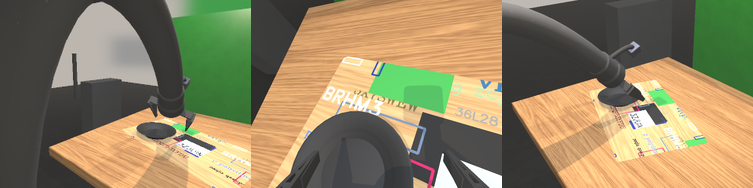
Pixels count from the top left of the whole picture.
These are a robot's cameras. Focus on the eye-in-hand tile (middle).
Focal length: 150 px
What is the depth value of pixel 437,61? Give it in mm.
217 millimeters.
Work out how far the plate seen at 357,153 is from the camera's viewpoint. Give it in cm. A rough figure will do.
18 centimeters.
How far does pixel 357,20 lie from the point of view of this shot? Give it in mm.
312 millimeters.
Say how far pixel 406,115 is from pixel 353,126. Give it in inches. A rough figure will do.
3 inches.
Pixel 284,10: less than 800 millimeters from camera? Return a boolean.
False
